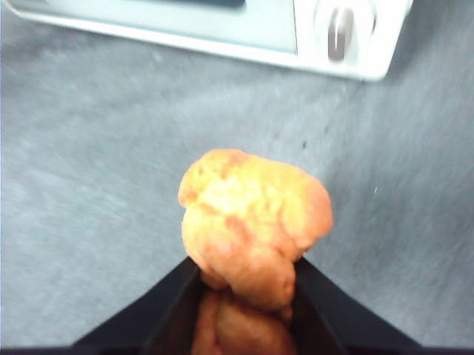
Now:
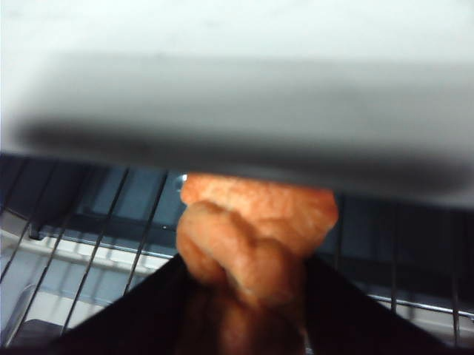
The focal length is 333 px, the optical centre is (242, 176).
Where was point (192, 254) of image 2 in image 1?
moved
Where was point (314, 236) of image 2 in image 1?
moved
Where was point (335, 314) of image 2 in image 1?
on the gripper
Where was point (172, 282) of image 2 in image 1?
on the gripper
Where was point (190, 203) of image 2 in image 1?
moved
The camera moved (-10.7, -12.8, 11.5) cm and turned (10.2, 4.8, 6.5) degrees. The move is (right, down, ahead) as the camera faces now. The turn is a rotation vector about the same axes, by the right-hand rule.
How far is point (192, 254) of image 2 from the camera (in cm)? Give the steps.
Same point in image 1: it moved, so can't triangulate
Depth ≈ 9.5 cm
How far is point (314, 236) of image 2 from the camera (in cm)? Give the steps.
Same point in image 1: it moved, so can't triangulate
Depth ≈ 9.4 cm
